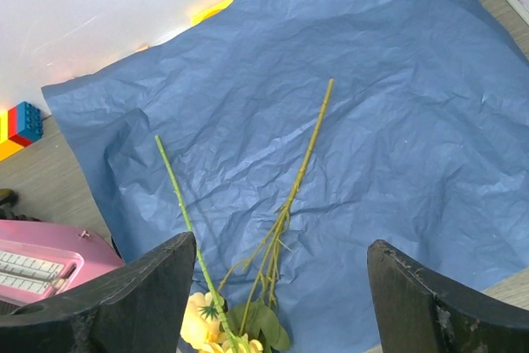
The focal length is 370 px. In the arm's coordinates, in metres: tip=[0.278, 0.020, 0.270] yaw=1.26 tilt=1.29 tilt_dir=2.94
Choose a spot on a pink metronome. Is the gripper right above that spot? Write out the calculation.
Pink metronome: at (17, 260)
Where the gripper would land: (370, 309)
Offset right in the image ≈ -0.351 m
Offset up in the image ≈ 0.049 m
Image right, in the arm's axes = (cos(yaw), sin(yaw)) = (cos(1.26), sin(1.26)) = (0.306, 0.952)
Image up, in the arm's axes = (-sin(yaw), cos(yaw)) = (-0.952, 0.306)
Move = offset right × image right + offset up × image up = -0.351 × (0.306, 0.952) + 0.049 × (-0.952, 0.306) = (-0.154, -0.319) m
Goal = tip + move = (0.278, 0.020) + (-0.154, -0.319) = (0.124, -0.299) m
Length of the move = √((-0.154)² + (-0.319)²) = 0.354 m
Lined up (within 0.02 m)? 0.354 ≥ 0.02, so no
